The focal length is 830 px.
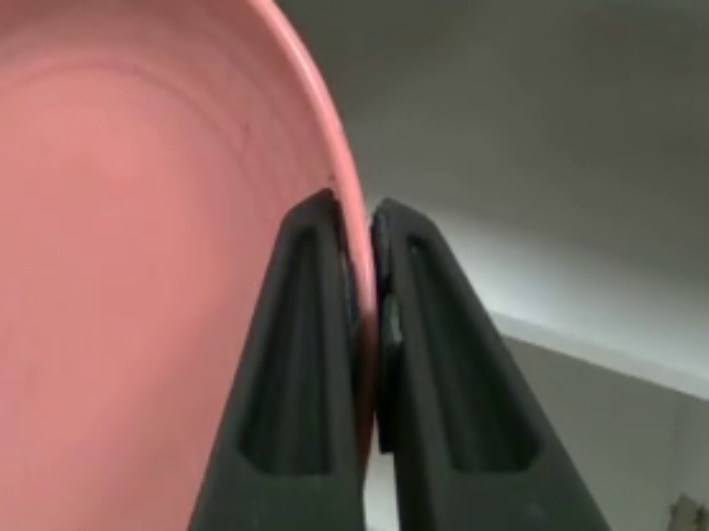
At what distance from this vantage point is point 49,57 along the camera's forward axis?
6.52 inches

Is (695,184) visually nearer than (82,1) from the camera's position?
No

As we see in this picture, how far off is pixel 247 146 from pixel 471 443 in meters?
0.076

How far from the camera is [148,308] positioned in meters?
0.154

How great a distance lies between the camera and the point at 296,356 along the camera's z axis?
0.091 metres

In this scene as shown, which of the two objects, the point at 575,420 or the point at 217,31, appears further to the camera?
the point at 575,420

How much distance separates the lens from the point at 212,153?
148 millimetres

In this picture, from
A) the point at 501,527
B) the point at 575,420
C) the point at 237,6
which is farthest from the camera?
the point at 575,420

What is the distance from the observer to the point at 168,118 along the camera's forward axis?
153 mm

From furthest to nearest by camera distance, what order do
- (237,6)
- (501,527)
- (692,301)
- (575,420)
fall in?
1. (575,420)
2. (692,301)
3. (237,6)
4. (501,527)

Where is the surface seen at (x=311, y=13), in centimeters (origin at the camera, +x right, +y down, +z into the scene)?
(-3.9, -21.4, 70.3)

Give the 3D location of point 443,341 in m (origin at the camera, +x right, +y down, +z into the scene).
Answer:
(0.010, 0.009, 0.096)

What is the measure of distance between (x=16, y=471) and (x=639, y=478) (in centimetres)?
58.8

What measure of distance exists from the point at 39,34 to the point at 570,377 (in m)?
0.619

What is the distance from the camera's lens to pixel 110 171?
15.9cm

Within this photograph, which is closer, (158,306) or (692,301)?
(158,306)

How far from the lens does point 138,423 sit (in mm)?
151

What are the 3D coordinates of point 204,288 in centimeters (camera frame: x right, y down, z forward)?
(-2.7, 0.4, 14.8)

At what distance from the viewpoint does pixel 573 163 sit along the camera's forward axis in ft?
1.881

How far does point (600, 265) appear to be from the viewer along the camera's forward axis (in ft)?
1.717

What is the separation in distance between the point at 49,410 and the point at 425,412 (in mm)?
102

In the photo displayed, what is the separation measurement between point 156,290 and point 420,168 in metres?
0.431

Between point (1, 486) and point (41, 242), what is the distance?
4.9 centimetres
